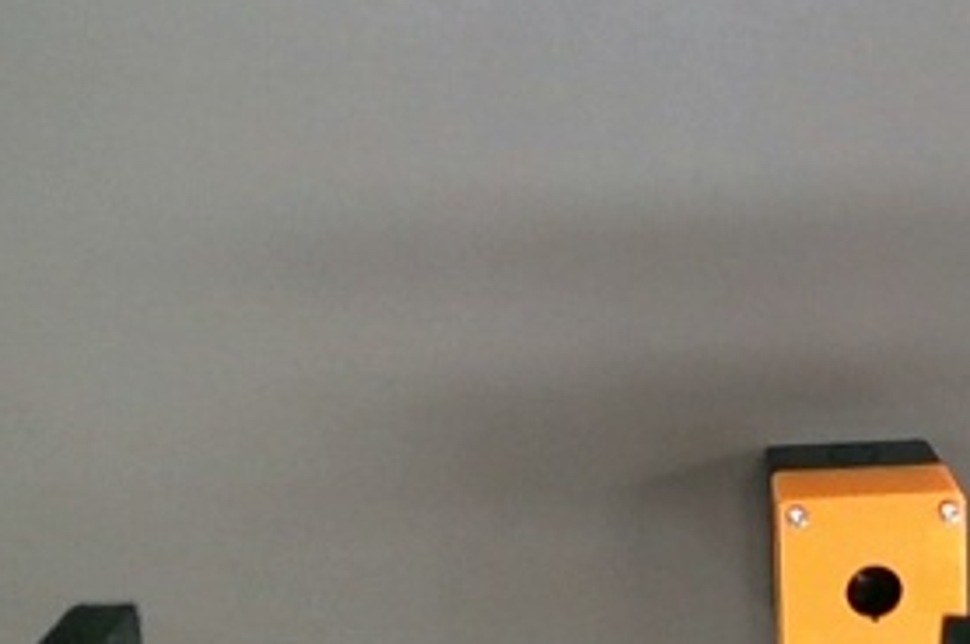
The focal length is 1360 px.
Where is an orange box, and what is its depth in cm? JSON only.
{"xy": [870, 516], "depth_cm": 52.3}
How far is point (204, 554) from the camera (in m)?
0.591
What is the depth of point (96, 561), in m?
0.591
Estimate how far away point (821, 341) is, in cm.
57.8
